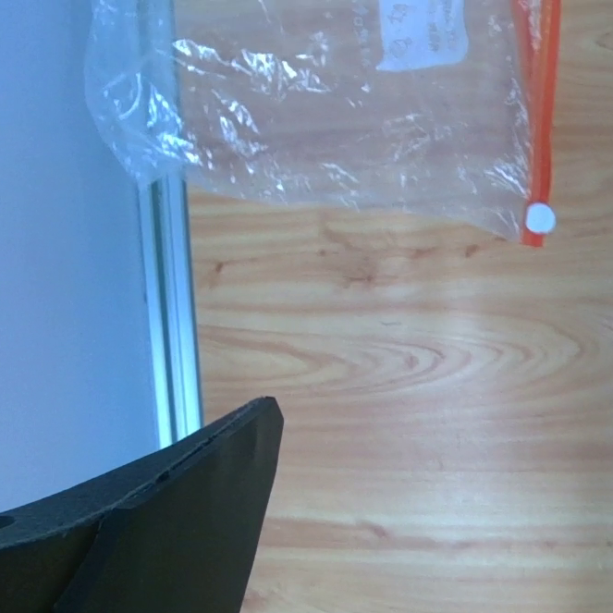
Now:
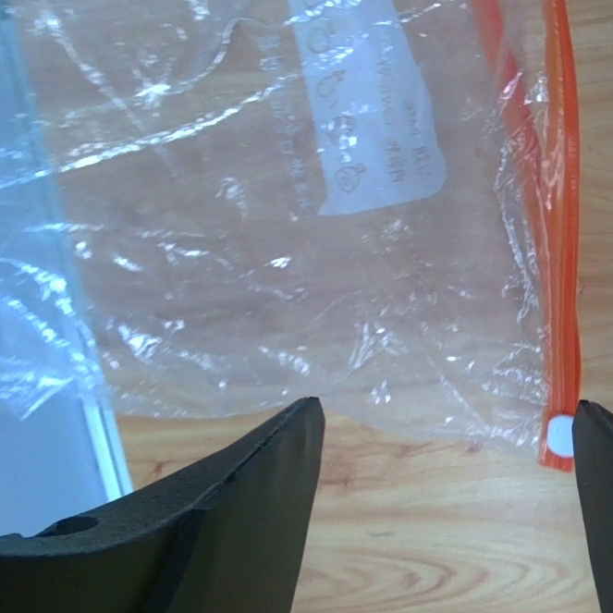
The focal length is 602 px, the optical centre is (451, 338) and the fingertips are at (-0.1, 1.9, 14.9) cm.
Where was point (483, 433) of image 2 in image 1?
[482, 216]
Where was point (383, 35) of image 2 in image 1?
out of view
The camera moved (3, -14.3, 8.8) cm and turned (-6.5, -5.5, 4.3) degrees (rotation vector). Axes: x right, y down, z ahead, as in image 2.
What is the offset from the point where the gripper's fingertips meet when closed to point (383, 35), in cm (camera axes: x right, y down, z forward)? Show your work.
Same point in image 1: out of view, so can't triangulate
Estimated depth ~ 22.7 cm
Right of the camera = (x - centre x) * depth / focal length = (383 - 451) * 22.7 / 602 = -2.6 cm
Down from the camera = (y - centre y) * depth / focal length = (35 - 338) * 22.7 / 602 = -11.4 cm
Offset = (right, down, depth) - fingertips = (-2.6, -11.4, 22.7) - (-0.1, 1.9, 14.9) = (-2.5, -13.3, 7.8) cm
Would closing now pinch that exact spot? no
